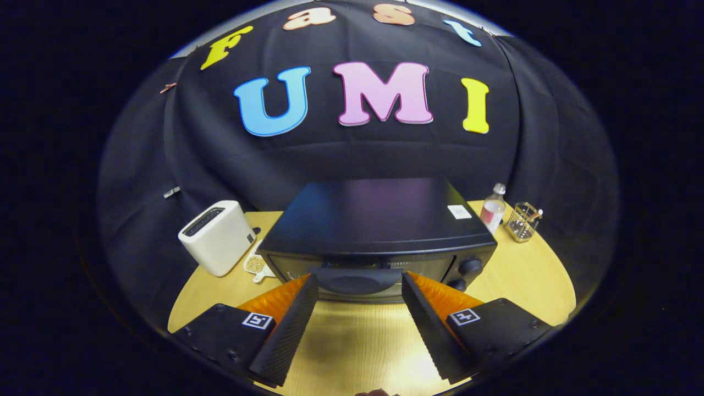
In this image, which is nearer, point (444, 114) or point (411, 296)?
point (411, 296)

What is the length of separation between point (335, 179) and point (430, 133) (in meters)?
0.469

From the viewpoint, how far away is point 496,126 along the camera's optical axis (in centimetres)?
63.1

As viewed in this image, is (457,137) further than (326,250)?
Yes

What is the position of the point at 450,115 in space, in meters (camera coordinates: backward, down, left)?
(-0.615, -0.451, -0.409)

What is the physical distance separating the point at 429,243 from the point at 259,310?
190mm

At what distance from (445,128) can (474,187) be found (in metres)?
0.397

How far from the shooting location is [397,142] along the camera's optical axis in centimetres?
68.3

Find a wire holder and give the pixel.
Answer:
(522,221)

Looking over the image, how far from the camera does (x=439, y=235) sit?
20.9 cm

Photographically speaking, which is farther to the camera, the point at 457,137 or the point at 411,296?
the point at 457,137

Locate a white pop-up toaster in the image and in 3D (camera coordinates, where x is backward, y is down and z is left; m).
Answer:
[217, 236], at (-0.350, 0.092, 0.354)

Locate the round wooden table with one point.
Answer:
(352, 341)

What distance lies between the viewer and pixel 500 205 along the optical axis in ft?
1.146

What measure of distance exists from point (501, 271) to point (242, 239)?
2.286 feet

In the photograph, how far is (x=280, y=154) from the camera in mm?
674

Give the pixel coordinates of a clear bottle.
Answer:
(493, 210)

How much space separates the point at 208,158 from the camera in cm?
62.6

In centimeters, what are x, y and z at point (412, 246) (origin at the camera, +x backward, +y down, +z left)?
(-19.8, 5.5, -6.5)

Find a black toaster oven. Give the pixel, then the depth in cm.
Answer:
[379, 220], 24.8 cm

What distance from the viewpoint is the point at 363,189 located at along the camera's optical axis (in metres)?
0.333

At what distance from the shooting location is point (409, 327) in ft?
0.789
